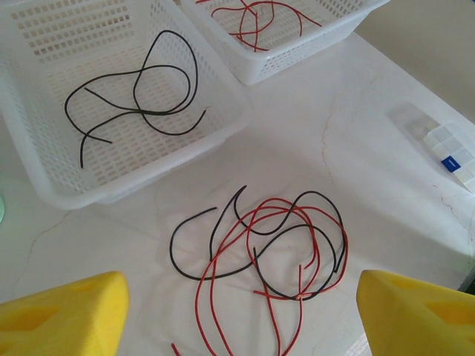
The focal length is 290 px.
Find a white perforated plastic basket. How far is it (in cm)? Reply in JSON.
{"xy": [60, 44], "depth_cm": 47.0}
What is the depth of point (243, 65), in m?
0.446
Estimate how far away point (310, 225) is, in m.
0.413
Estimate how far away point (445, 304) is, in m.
0.071
